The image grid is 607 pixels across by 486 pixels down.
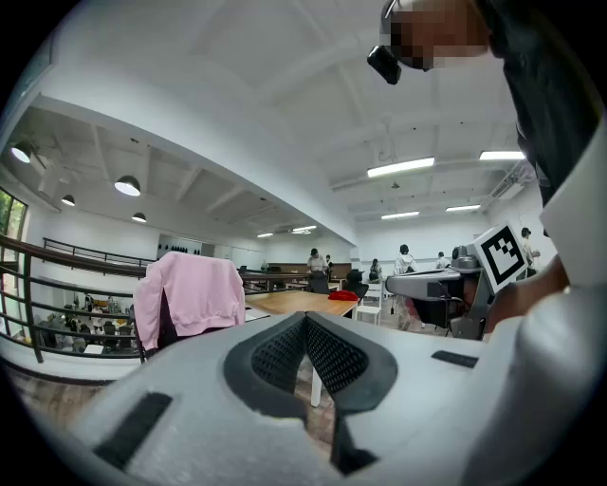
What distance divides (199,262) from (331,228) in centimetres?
366.4

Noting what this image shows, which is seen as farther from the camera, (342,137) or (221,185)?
(221,185)

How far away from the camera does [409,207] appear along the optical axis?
16.413 ft

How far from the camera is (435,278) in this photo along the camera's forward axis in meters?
0.15

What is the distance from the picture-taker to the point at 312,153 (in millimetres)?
3223

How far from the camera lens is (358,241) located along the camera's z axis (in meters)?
6.43

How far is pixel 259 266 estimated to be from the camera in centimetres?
722.1

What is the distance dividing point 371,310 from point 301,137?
3.77 meters

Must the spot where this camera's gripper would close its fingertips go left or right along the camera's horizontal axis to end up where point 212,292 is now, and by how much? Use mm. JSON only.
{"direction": "left", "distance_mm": 406}

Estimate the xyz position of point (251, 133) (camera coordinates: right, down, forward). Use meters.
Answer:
(-0.820, -1.713, 1.854)

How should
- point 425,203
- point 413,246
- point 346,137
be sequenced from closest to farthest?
point 346,137
point 425,203
point 413,246

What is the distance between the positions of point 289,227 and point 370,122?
565.9cm

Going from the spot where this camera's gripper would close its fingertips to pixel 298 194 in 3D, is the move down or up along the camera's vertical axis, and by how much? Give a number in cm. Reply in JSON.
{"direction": "up", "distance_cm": 101.0}

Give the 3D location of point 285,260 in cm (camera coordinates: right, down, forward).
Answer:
(-99.1, 95.5, 734.7)

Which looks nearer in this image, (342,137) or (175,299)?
(175,299)

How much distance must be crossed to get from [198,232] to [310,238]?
5.69 metres

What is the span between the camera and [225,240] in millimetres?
7002

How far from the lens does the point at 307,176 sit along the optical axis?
3130 millimetres

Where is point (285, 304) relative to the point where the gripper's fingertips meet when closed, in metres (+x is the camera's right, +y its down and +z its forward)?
(-0.199, 0.568, 1.248)

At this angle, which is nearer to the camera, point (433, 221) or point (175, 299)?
point (175, 299)

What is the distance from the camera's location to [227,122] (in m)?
1.49

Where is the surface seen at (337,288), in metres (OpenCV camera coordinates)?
(0.952, 1.322, 3.952)

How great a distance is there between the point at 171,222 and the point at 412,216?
10.84 metres

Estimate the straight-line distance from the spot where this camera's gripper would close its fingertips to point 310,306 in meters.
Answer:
1.35

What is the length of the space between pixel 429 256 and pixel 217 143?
741.8cm

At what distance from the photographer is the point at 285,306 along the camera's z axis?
1.27 metres

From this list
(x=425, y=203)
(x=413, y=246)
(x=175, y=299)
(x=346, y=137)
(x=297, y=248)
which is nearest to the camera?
(x=175, y=299)
